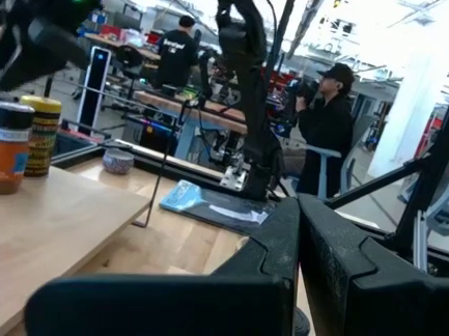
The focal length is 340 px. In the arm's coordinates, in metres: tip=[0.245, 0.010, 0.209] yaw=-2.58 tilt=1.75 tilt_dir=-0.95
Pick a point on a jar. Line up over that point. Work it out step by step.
Jar: at (5, 148)
Where the gripper would land: below the image
Offset right in the image ~ -0.289 m
Offset up in the image ~ 0.276 m
Image right, in the arm's axes = (cos(yaw), sin(yaw)) = (cos(-2.58), sin(-2.58)) = (-0.846, -0.533)
Image up, in the arm's axes = (-sin(yaw), cos(yaw)) = (0.533, -0.846)
Move = offset right * image right + offset up * image up = -0.289 * (-0.846, -0.533) + 0.276 * (0.533, -0.846) = (0.392, -0.079) m
Target = tip + move = (0.245, 0.010) + (0.392, -0.079) = (0.637, -0.069) m
Length of the move = sqrt(0.392**2 + (-0.079)**2) = 0.400 m
Lined up before moving (within 0.02 m)? 0.400 >= 0.02, so no
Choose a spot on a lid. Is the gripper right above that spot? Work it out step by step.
Lid: at (9, 114)
Where the gripper would land: below the image
Offset right in the image ~ -0.292 m
Offset up in the image ~ 0.275 m
Image right, in the arm's axes = (cos(yaw), sin(yaw)) = (cos(-2.58), sin(-2.58)) = (-0.846, -0.533)
Image up, in the arm's axes = (-sin(yaw), cos(yaw)) = (0.533, -0.846)
Move = offset right * image right + offset up * image up = -0.292 * (-0.846, -0.533) + 0.275 * (0.533, -0.846) = (0.394, -0.077) m
Target = tip + move = (0.245, 0.010) + (0.394, -0.077) = (0.639, -0.067) m
Length of the move = sqrt(0.394**2 + (-0.077)**2) = 0.401 m
Lined up (within 0.02 m)? 0.401 >= 0.02, so no
